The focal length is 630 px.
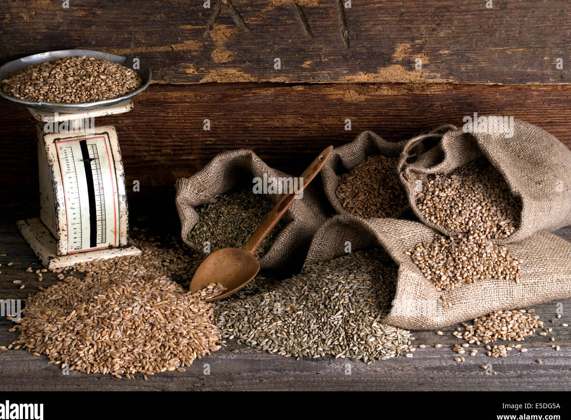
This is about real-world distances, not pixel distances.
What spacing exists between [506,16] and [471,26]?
123 millimetres

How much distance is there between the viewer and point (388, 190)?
2.18 m

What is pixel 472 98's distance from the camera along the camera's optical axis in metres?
2.41

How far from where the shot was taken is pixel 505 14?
2.25 metres

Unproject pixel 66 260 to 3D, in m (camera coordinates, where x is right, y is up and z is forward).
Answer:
(-0.75, -0.17, 2.14)

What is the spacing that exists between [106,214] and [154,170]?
1.64 ft

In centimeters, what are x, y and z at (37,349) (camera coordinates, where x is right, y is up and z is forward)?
(-68, -38, 173)

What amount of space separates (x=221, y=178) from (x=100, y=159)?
1.42ft

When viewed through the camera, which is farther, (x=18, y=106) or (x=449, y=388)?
(x=18, y=106)

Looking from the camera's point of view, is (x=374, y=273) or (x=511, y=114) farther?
(x=511, y=114)

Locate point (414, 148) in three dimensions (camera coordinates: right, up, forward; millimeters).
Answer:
(458, 218, 2253)

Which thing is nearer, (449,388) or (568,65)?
(449,388)

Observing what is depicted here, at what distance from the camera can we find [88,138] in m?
2.06

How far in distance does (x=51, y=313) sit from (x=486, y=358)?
1.24m

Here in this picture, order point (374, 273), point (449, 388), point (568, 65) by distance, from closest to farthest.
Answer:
1. point (449, 388)
2. point (374, 273)
3. point (568, 65)

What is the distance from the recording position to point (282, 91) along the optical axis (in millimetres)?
2395

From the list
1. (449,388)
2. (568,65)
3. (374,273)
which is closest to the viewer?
(449,388)

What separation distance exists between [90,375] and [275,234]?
0.79 meters

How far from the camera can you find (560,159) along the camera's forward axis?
2.14 m

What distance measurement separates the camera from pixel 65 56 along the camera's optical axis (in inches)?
82.8

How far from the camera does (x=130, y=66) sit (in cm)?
216

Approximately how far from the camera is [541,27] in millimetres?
2273

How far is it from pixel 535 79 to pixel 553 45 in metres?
0.13
